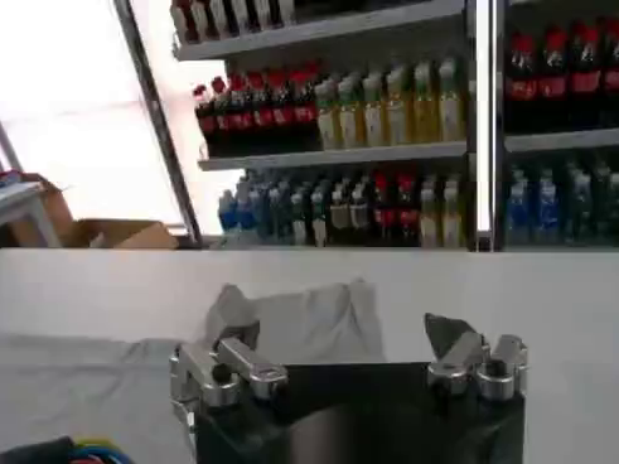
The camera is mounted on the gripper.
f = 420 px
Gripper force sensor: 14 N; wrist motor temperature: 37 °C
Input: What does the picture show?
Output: A robot's gripper is over a white surface with grey cloth on it, in front of shelves stocked with rows of drink bottles.
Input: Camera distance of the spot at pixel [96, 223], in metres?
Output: 2.64 meters.
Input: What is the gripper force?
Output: The gripper force reads 14 N.
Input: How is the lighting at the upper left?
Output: Very bright and overexposed.
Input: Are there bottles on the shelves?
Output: Yes, many bottles.
